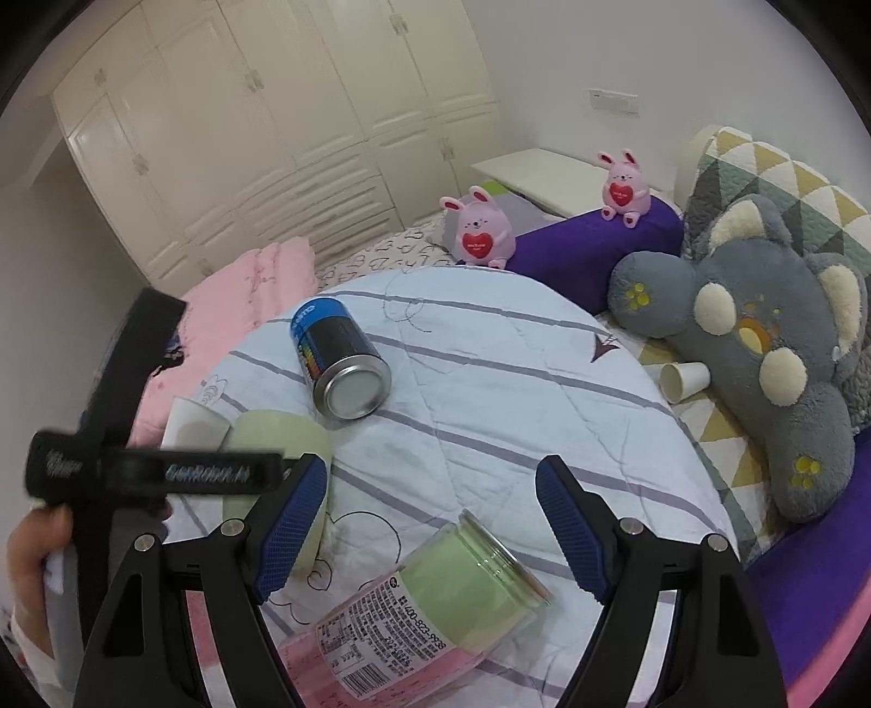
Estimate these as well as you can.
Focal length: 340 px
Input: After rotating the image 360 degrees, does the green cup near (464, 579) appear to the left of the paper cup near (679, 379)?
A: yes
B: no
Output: A
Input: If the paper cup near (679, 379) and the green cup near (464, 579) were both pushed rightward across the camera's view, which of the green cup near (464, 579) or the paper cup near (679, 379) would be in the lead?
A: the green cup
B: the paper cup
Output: B
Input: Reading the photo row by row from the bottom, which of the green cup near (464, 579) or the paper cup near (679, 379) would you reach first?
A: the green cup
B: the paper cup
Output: A
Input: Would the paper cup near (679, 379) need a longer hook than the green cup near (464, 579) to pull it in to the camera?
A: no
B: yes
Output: B
